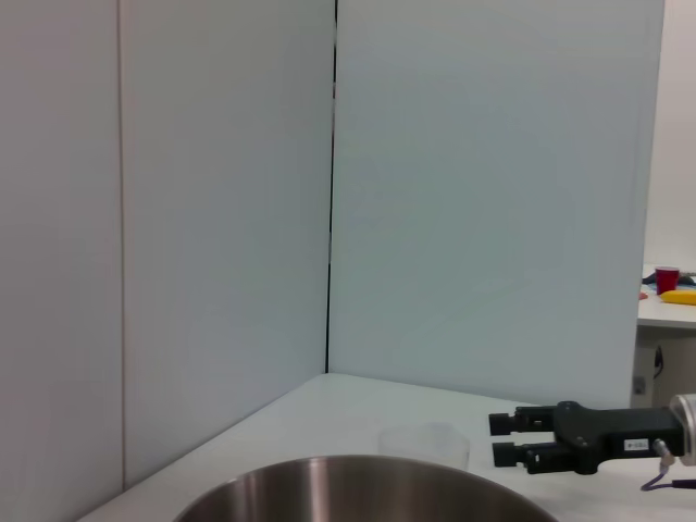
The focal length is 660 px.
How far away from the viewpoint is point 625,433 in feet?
1.771

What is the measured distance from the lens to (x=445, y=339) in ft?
2.921

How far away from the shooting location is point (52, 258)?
1.651 feet

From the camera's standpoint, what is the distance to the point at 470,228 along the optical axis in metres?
0.860

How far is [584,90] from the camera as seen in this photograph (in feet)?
2.592

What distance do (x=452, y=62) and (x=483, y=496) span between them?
59.2 cm

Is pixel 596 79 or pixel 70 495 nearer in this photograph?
pixel 70 495

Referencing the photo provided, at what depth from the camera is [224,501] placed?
390 millimetres

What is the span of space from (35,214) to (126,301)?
0.121m

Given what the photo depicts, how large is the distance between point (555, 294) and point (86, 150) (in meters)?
0.572

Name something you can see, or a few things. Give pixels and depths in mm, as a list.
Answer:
- red cup (666, 278): 2045 mm

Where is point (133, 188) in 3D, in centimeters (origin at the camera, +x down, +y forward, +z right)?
(-6.5, 57.4, -17.9)

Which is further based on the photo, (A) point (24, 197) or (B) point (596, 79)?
(B) point (596, 79)

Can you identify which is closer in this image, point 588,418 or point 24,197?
point 24,197

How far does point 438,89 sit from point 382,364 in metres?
0.380

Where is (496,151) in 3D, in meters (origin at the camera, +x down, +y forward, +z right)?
(-0.141, 0.836, 0.196)

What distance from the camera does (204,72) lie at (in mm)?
652

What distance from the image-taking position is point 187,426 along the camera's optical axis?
2.200 ft
